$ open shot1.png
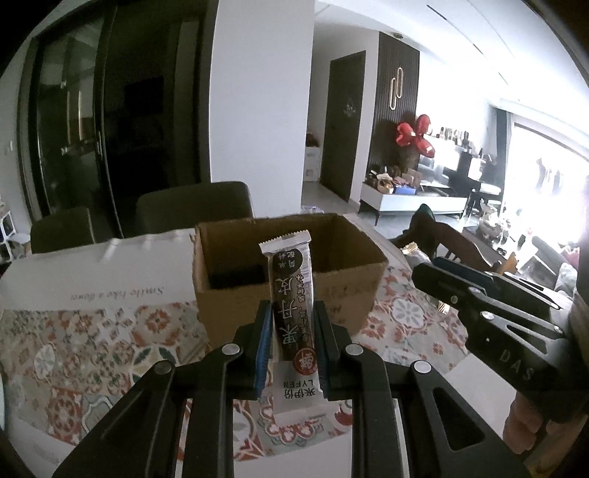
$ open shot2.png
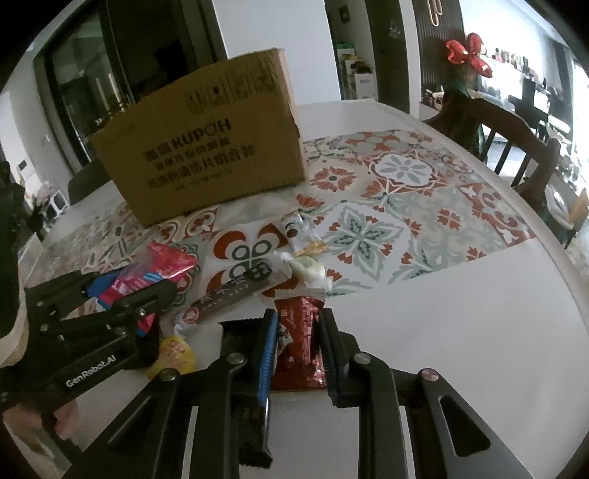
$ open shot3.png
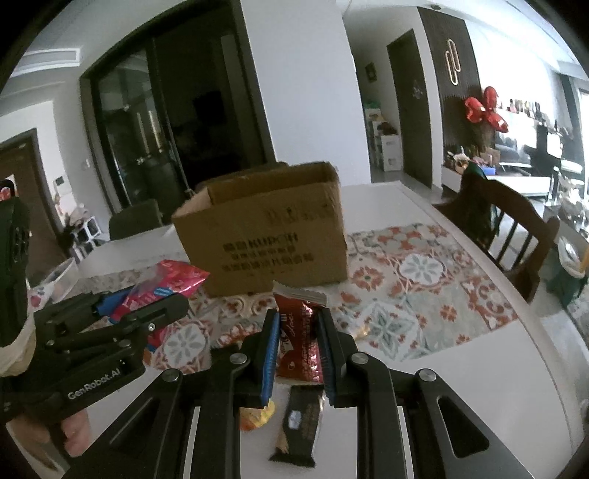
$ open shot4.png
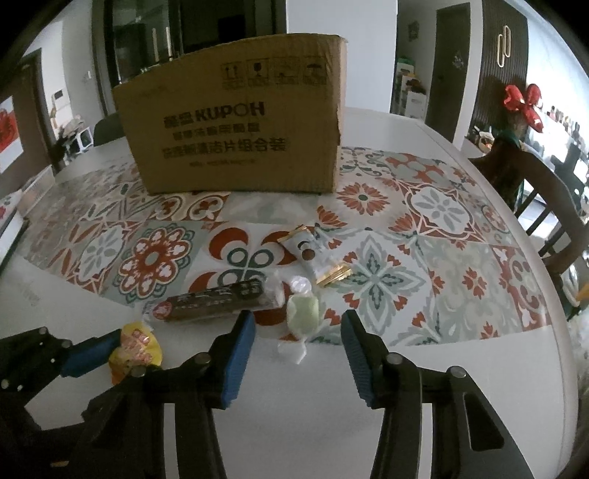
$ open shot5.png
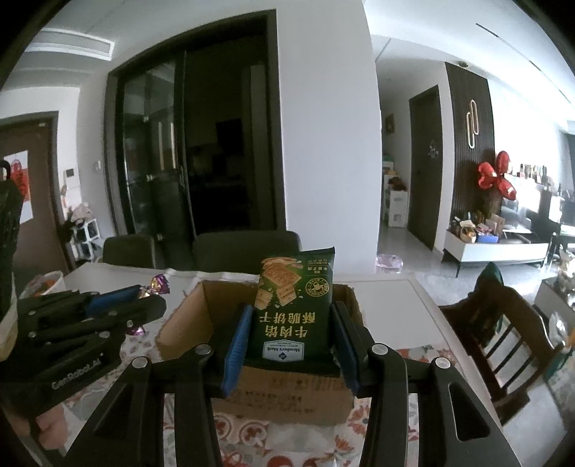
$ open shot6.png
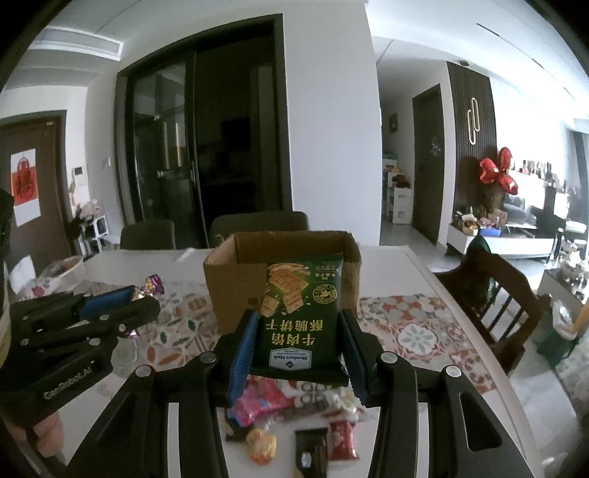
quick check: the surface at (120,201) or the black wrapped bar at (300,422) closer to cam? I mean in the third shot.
the black wrapped bar at (300,422)
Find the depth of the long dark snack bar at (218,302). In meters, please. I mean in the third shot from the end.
~0.13 m
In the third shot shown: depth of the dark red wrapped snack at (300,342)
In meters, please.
~0.11 m
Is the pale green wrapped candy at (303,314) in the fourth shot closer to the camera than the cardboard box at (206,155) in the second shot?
yep
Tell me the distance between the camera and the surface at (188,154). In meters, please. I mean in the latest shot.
~1.48 m
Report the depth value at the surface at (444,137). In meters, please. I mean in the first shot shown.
~2.38 m
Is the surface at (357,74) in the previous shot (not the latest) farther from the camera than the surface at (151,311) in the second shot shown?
yep
